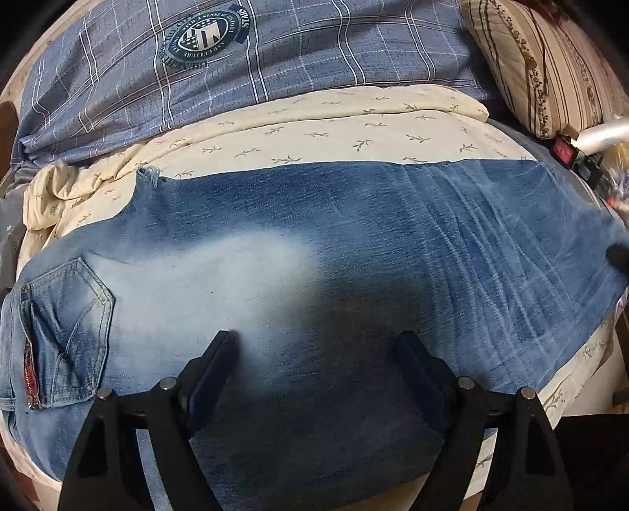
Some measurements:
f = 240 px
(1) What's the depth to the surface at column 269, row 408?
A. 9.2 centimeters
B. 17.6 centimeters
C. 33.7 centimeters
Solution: A. 9.2 centimeters
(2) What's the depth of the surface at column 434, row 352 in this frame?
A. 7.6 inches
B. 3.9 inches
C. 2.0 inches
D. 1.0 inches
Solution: B. 3.9 inches
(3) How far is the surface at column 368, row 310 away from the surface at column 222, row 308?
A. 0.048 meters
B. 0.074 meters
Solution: B. 0.074 meters
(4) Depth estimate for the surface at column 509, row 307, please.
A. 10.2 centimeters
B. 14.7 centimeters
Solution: A. 10.2 centimeters
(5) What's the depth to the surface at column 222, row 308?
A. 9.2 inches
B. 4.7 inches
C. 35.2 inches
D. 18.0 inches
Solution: B. 4.7 inches
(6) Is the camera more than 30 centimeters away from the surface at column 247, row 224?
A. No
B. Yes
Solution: A. No
